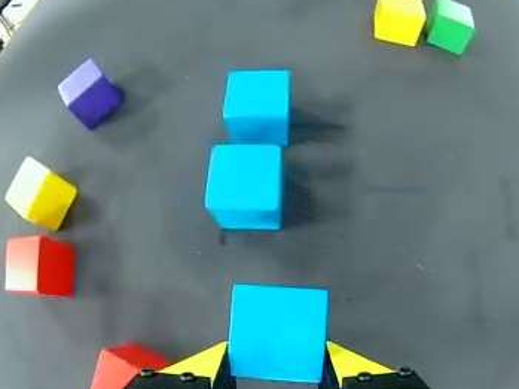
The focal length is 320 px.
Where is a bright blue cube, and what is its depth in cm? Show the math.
Pixel: (246, 172)
Edges: (207, 187), (283, 187)
Span in the image = 283 - 207 = 76 px
Actual span: about 3.1 cm
Depth = focal length * actual span / span in the image = 320 * 3.1 / 76 = 13.1 cm
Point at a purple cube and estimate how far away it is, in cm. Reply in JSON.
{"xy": [88, 93], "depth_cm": 14.8}
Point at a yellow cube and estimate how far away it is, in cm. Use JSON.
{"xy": [42, 197], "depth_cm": 13.3}
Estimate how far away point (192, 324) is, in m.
0.14
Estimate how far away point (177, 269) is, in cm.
14.8
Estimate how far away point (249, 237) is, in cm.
15.1
